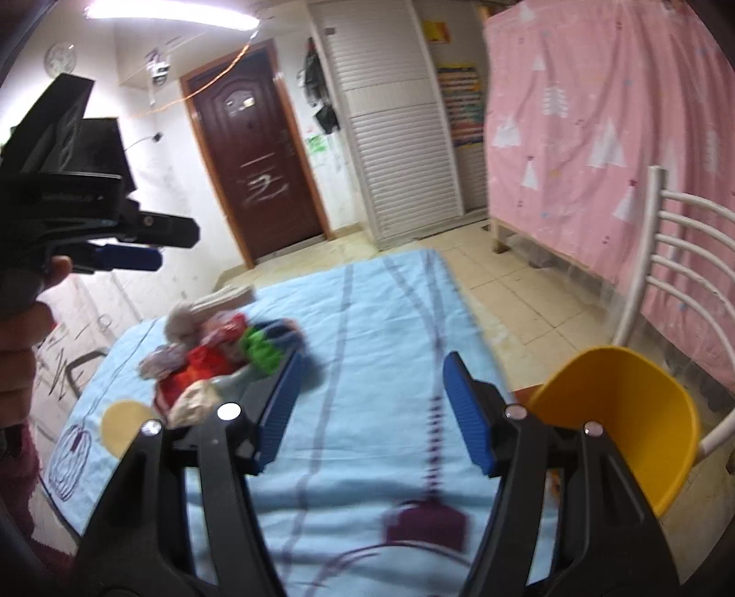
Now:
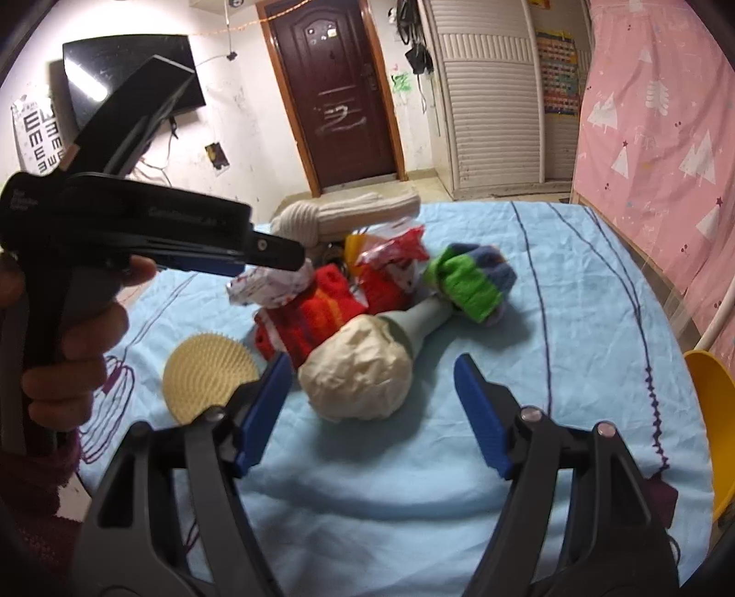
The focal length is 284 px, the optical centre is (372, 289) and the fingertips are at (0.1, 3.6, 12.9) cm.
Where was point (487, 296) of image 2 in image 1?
[273, 358]
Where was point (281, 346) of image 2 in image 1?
[163, 404]
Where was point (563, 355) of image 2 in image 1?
[344, 396]
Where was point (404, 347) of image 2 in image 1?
[222, 398]
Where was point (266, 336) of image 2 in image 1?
[157, 398]
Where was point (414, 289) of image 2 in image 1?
[242, 358]
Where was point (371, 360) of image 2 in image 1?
[196, 407]
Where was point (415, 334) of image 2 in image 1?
[228, 389]
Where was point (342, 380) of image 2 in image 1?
[182, 419]
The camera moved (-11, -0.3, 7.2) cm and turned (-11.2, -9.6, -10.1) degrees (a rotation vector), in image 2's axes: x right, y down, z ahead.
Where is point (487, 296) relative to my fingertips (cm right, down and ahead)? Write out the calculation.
Same point in image 1: (273, 358)
Lens distortion: too large to triangulate
Estimated depth ≈ 15.2 cm
Right of the camera ≈ 6.6 cm
Down from the camera ≈ 0.4 cm
Offset = (right, down, depth) - fingertips = (6.6, 0.4, 15.2) - (0.1, 3.6, 12.9) = (6.5, -3.2, 2.3) cm
Between the fingers? no
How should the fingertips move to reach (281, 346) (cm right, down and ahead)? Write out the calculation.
Same point in image 1: (163, 404)
Lens distortion: too large to triangulate
Estimated depth ≈ 16.0 cm
Right of the camera ≈ -5.4 cm
Down from the camera ≈ 3.4 cm
Offset = (right, down, depth) - fingertips = (-5.4, 3.4, 16.0) - (0.1, 3.6, 12.9) = (-5.5, -0.2, 3.1) cm
Between the fingers? no
